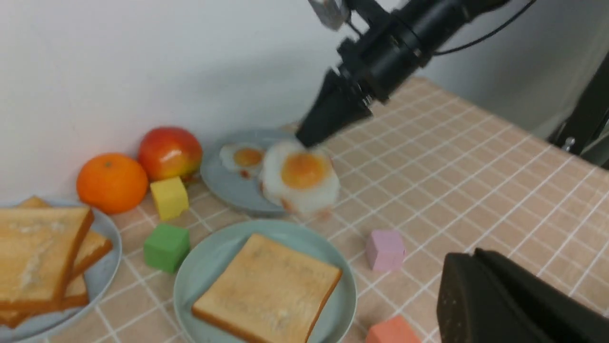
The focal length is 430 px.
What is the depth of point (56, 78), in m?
0.45
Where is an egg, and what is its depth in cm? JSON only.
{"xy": [241, 155], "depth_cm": 64.2}
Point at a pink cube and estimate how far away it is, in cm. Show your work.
Pixel: (386, 250)
Opposite edges: (385, 230), (385, 270)
Size in the image = 270 - 230 = 40 px
True size ≈ 4.7 cm
Distance = focal length × true size / size in the image = 430 × 4.7 / 40 = 50.5 cm
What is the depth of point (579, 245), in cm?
59.6
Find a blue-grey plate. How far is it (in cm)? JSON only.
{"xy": [235, 189], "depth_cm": 57.9}
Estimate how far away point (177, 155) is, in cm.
53.7
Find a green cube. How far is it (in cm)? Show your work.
Pixel: (168, 241)
Opposite edges: (159, 269), (173, 226)
Size in the image = √((173 - 159)² + (269 - 226)²) = 45 px
True size ≈ 4.9 cm
Distance = focal length × true size / size in the image = 430 × 4.9 / 45 = 46.8 cm
